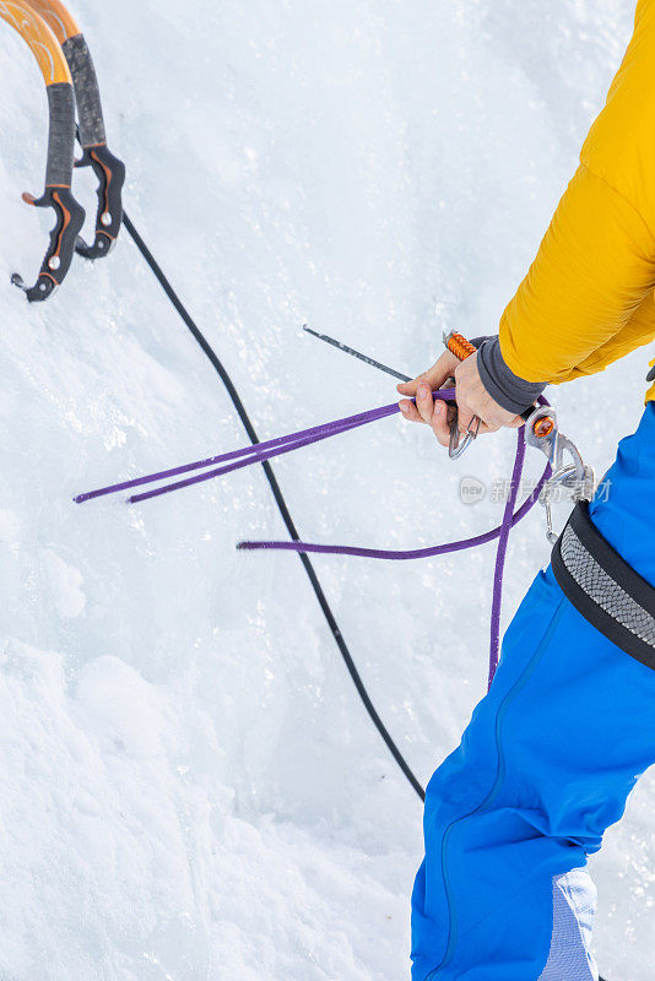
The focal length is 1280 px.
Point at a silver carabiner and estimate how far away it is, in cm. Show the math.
Position in the image: (562, 470)
Endpoints: (542, 406), (556, 541)
Size in pixels = √((556 - 542)² + (541 - 406)²) = 136 px
Actual size ≈ 16.4 cm
Depth = focal length × actual size / size in pixels = 1280 × 16.4 / 136 = 154.4 cm
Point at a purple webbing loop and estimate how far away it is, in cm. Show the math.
Position in the image: (250, 451)
Endpoints: (77, 503), (453, 393)
Size in pixels = √((453 - 77)² + (503 - 393)²) = 392 px
Actual size ≈ 53.9 cm
Depth = focal length × actual size / size in pixels = 1280 × 53.9 / 392 = 176.0 cm
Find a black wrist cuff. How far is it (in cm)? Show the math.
Position in the image: (504, 379)
Endpoints: (478, 348), (528, 407)
Size in pixels = √((528 - 478)² + (407 - 348)²) = 77 px
Actual size ≈ 8.9 cm
Depth = focal length × actual size / size in pixels = 1280 × 8.9 / 77 = 147.9 cm
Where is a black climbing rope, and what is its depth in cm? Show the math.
Position in the image: (280, 502)
Endpoints: (123, 212), (422, 796)
Size in pixels = √((422 - 123)² + (796 - 212)²) = 656 px
Actual size ≈ 106.7 cm
Depth = focal length × actual size / size in pixels = 1280 × 106.7 / 656 = 208.2 cm
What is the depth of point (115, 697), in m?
1.758
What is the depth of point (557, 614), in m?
1.451
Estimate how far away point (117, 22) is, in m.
2.204
